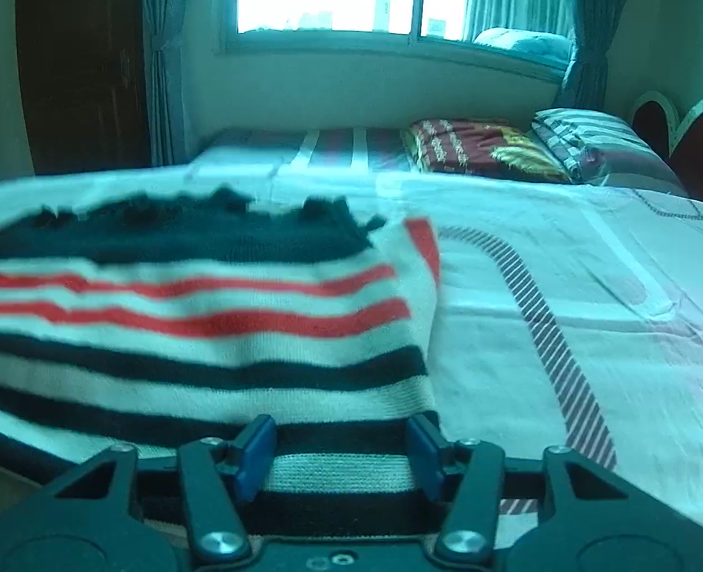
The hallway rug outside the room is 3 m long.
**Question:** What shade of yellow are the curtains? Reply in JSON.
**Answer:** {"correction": "The curtains are not yellow", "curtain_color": "blue-teal"}

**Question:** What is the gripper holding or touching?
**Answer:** The gripper's open jaws are at the near edge of a striped knit fabric, but it doesn't clearly have a grip on it.

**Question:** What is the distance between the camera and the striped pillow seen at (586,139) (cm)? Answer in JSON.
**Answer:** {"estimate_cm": 125.3}

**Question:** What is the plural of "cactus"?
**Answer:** Cacti or cactuses

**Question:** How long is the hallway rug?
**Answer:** 3 m

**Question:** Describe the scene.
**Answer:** A striped knit item lies on a pale patterned sheet in front of a gripper. Behind it are another striped bedding surface and some pillows beneath a bright window with curtains. A dark wooden door stands at the left.

